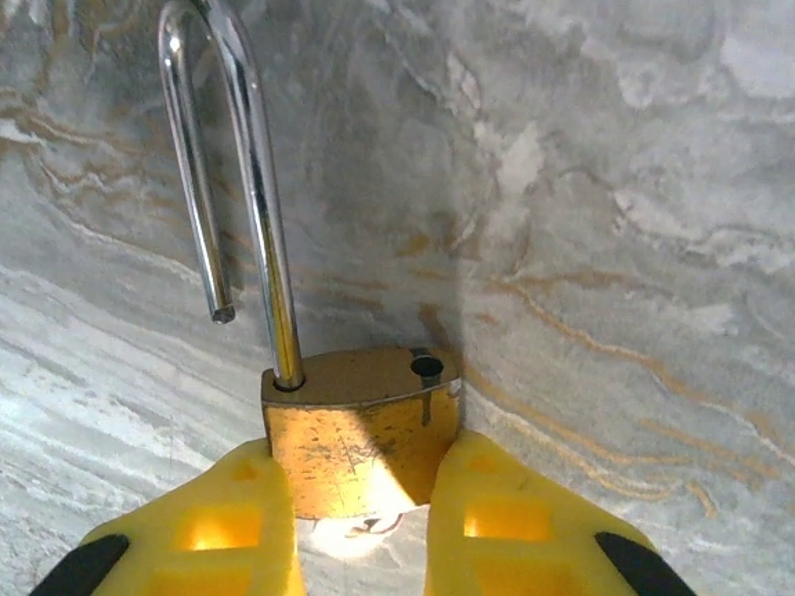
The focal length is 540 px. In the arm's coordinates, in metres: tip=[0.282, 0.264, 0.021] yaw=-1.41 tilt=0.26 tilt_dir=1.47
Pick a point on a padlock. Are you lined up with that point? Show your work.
Padlock: at (356, 425)
Going straight down, the gripper lands at: (360, 474)
Error right in the image ~ 0.001 m
Error up in the image ~ 0.018 m
Image right, in the arm's axes = (cos(yaw), sin(yaw)) = (cos(-1.41), sin(-1.41)) = (0.160, -0.987)
Image up, in the arm's axes = (-sin(yaw), cos(yaw)) = (0.987, 0.160)
Move = error right * image right + error up * image up = 0.001 * (0.160, -0.987) + 0.018 * (0.987, 0.160) = (0.018, 0.002) m
Target = tip + move = (0.282, 0.264) + (0.018, 0.002) = (0.300, 0.266) m
Distance to move = sqrt(0.018**2 + 0.002**2) = 0.018 m
Lined up (within 0.02 m)? 0.018 < 0.02, so yes
